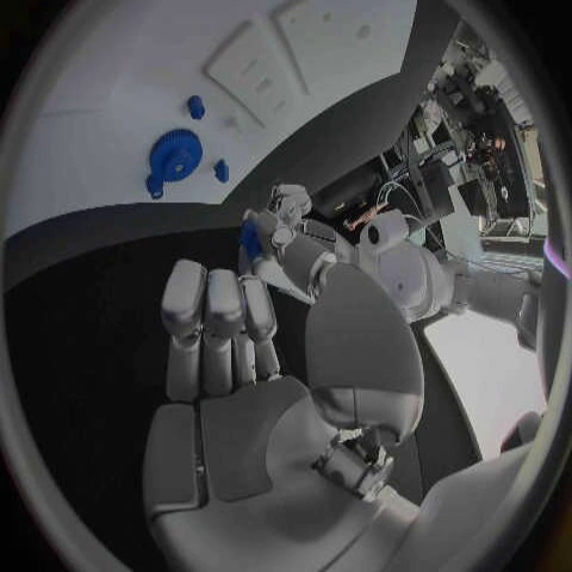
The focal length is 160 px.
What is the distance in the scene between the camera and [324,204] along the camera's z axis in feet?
5.803

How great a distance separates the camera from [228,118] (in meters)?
0.140

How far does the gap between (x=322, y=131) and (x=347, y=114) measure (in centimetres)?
5.6

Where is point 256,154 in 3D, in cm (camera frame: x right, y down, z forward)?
(-4.0, -17.5, 23.3)

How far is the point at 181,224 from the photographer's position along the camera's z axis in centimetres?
30.5

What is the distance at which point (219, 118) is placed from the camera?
0.440ft

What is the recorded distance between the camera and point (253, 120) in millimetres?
162

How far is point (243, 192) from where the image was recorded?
1.123 feet

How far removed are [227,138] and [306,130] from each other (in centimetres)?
14.6

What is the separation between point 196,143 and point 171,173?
38 millimetres

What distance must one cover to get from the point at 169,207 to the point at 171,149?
13.4cm

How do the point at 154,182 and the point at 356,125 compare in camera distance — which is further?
the point at 356,125

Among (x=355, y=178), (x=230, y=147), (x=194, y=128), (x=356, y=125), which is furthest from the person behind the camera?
(x=355, y=178)

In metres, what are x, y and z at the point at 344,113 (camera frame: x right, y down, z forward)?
(0.115, -0.249, 0.215)

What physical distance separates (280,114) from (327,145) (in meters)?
0.193

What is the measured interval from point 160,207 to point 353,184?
180.7 cm

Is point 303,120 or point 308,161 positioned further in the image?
point 308,161

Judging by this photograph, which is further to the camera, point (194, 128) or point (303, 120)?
point (303, 120)

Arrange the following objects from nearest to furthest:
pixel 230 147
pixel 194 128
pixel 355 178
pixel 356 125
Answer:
pixel 194 128, pixel 230 147, pixel 356 125, pixel 355 178

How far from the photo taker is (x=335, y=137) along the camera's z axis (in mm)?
285

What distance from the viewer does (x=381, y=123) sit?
10.66 inches

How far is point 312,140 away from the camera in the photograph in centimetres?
26.8

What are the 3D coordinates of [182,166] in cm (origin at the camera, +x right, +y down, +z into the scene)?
(-11.0, -10.8, 14.2)
